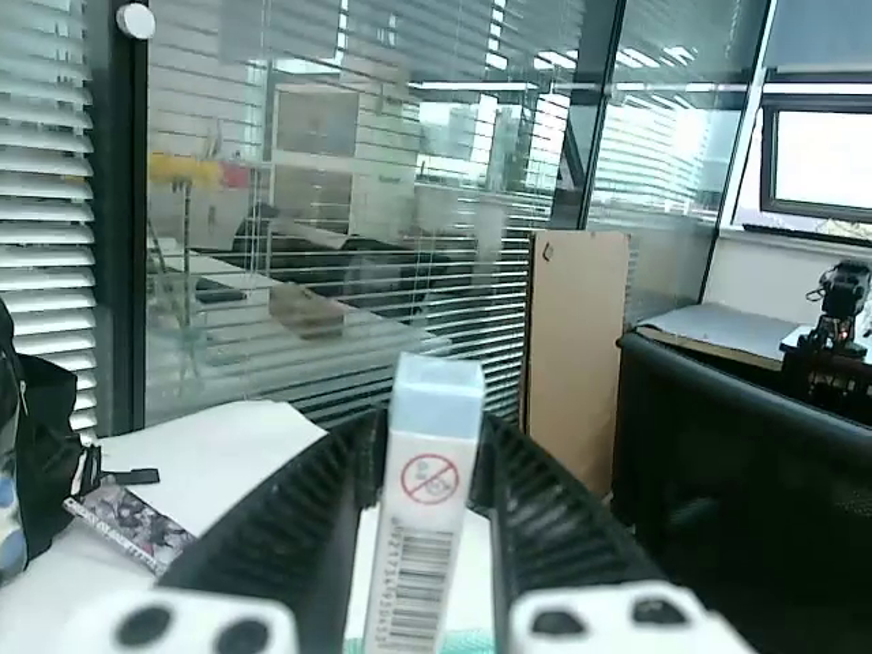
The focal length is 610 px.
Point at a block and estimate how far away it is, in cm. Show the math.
Position in the image: (429, 523)
Edges: (380, 503), (464, 513)
Size in pixels = √((464 - 380)² + (513 - 503)²) = 85 px
True size ≈ 1.8 cm
Depth = focal length × true size / size in pixels = 610 × 1.8 / 85 = 12.9 cm
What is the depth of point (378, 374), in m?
1.072
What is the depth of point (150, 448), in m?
0.675
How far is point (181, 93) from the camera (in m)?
0.677
